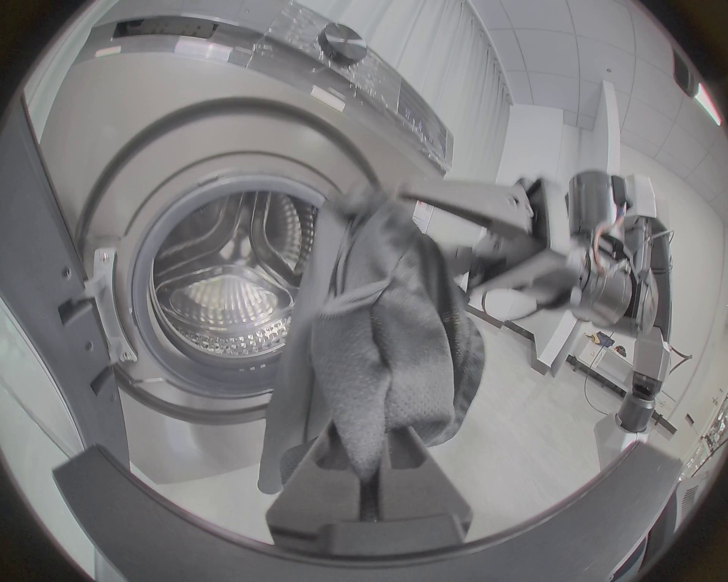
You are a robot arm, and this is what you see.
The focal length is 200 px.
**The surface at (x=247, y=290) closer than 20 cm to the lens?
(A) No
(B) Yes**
A

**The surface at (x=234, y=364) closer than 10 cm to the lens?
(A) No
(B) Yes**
A

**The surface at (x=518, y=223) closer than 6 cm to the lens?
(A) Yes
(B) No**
B

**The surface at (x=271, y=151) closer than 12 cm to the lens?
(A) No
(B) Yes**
A

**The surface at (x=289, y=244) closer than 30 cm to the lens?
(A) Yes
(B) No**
B

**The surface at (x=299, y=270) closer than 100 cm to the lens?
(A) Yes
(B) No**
A

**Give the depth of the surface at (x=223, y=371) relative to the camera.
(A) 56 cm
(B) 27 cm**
B

